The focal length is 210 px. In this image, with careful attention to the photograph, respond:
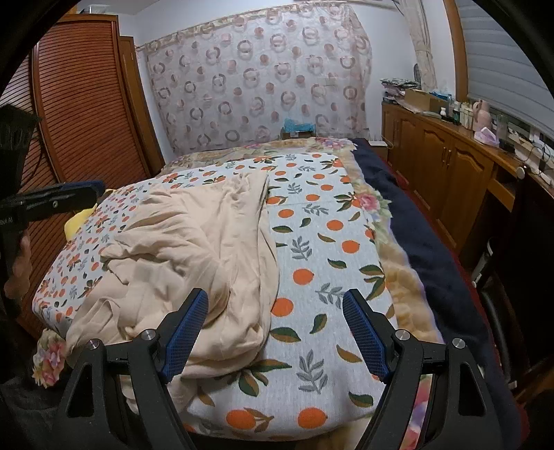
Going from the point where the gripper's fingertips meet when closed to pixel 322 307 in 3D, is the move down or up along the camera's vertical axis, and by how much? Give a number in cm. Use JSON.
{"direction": "down", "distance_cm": 3.7}

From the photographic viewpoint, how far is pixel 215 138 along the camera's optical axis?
205.2cm

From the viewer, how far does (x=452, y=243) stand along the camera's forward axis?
1.03 metres

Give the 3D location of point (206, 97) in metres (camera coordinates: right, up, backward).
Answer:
(-0.730, 1.384, -1.747)

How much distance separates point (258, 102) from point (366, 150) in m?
1.22

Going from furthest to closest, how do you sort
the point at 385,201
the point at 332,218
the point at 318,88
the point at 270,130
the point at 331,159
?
1. the point at 270,130
2. the point at 318,88
3. the point at 385,201
4. the point at 331,159
5. the point at 332,218

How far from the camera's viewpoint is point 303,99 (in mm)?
1755

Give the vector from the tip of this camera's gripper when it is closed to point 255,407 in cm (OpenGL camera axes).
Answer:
(-2.1, -10.6, -0.6)

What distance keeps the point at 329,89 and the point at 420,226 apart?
1.67 meters

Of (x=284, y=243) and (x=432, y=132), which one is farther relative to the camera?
(x=432, y=132)

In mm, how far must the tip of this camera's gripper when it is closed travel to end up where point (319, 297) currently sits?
99

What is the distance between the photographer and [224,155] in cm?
145.7

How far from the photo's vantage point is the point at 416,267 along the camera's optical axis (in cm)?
52.5

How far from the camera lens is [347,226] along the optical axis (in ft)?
0.96

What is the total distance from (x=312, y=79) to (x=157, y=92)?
1.62 meters

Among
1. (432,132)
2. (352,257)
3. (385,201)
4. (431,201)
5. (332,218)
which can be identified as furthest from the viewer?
(431,201)

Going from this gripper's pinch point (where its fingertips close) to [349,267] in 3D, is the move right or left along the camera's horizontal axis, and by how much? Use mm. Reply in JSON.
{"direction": "right", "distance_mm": 82}

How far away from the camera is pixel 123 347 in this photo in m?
0.06

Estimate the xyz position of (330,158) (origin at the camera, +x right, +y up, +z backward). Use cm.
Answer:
(11.7, 17.4, -45.9)

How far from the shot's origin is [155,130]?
1859 mm

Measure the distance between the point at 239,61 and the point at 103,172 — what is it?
1.57 meters

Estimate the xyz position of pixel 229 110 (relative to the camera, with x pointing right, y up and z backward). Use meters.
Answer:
(-0.502, 1.246, -1.856)

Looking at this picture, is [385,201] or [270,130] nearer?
[385,201]

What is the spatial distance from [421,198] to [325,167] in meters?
1.36

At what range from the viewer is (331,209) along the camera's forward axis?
325 millimetres

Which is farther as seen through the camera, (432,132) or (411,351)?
(432,132)

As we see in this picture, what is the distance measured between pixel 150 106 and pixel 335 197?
2.40m
